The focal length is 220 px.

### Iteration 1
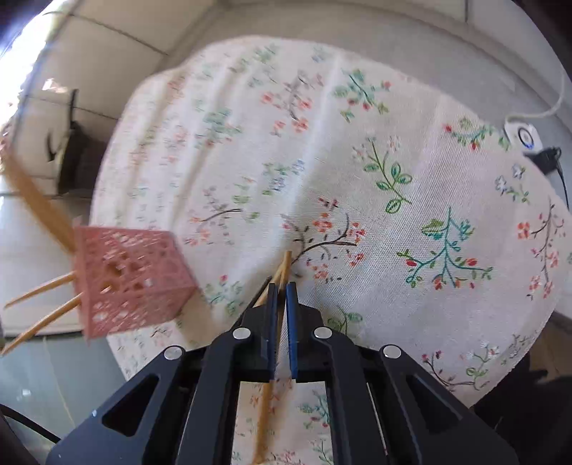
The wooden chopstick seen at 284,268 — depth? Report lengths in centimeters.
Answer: approx. 13.0 cm
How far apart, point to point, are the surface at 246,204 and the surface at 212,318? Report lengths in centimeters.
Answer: approx. 9.8 cm
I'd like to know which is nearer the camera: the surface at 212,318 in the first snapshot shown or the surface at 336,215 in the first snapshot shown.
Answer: the surface at 336,215 in the first snapshot shown

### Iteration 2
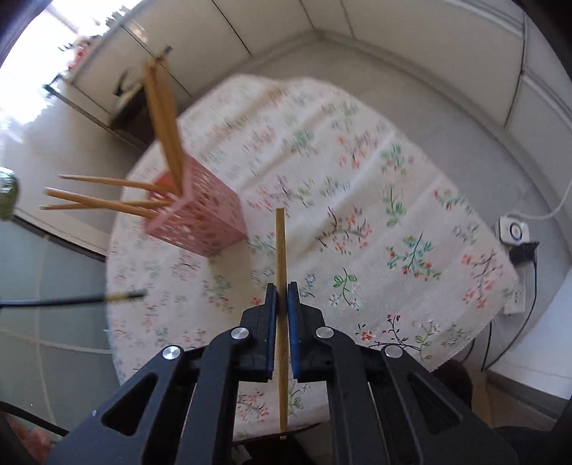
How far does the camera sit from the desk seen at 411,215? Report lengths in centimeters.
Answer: approx. 19.0 cm
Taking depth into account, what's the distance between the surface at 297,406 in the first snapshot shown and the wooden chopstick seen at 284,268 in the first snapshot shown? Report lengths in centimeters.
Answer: approx. 10.7 cm

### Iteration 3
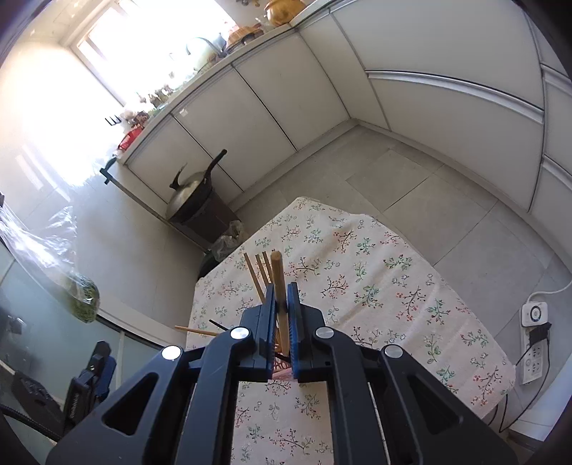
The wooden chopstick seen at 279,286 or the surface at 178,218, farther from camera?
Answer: the surface at 178,218
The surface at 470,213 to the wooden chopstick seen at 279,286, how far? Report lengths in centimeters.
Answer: approx. 76.1 cm
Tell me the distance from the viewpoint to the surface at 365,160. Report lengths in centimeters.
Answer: approx. 99.1 cm
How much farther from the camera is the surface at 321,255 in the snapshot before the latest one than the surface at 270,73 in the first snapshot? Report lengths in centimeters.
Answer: 6.6 cm
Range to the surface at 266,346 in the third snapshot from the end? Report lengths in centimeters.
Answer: approx. 7.3 cm
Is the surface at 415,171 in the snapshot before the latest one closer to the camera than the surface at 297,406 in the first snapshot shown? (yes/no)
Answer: no
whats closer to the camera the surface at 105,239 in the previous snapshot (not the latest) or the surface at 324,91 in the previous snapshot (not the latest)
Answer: the surface at 324,91 in the previous snapshot (not the latest)
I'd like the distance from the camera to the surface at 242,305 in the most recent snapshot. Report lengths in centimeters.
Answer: approx. 50.0 cm
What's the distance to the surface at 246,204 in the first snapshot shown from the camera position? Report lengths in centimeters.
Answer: approx. 15.5 cm
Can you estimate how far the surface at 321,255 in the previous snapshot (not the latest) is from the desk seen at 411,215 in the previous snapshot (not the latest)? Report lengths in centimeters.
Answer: approx. 10.0 cm
